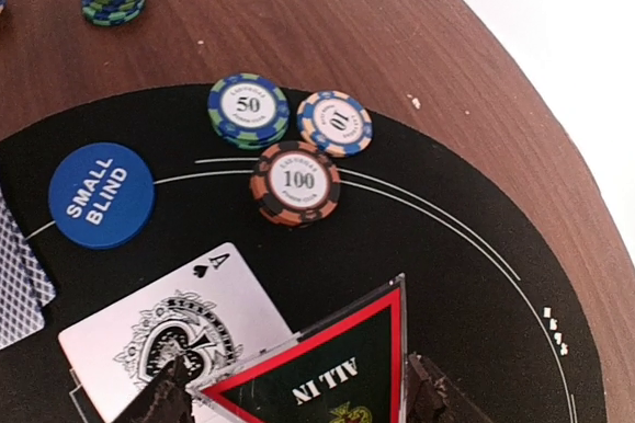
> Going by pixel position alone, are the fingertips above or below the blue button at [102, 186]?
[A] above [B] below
B
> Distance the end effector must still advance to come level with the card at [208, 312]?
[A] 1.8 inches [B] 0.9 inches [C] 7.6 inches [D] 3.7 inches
A
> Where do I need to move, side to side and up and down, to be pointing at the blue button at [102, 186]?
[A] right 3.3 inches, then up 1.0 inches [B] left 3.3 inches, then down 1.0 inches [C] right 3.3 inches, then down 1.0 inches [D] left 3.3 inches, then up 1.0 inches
D
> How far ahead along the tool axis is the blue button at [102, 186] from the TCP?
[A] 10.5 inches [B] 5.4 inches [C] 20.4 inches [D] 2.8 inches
D
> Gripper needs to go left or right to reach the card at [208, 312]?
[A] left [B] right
A
